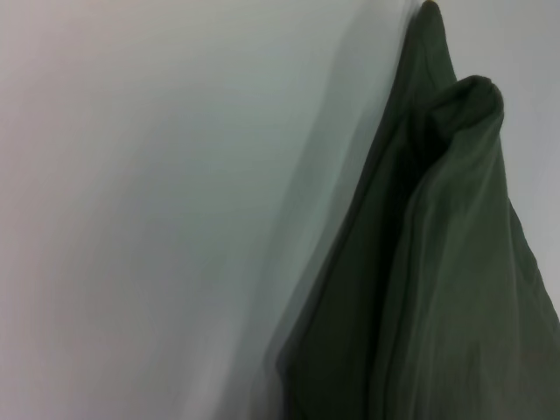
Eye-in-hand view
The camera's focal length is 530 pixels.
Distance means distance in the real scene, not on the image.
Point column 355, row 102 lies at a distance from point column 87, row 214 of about 5.0 inches.
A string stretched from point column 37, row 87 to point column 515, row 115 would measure 13.6 inches.
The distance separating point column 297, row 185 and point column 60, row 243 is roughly 3.4 inches.
